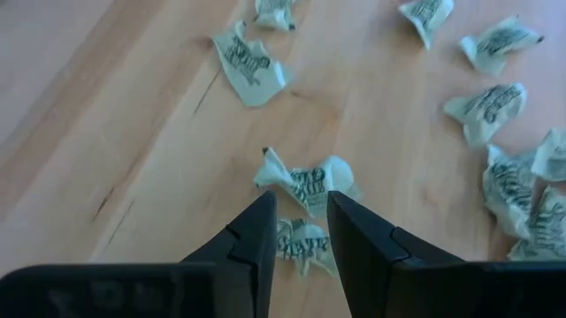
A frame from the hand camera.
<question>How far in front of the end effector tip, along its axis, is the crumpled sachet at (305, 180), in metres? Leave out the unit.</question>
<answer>0.033</answer>
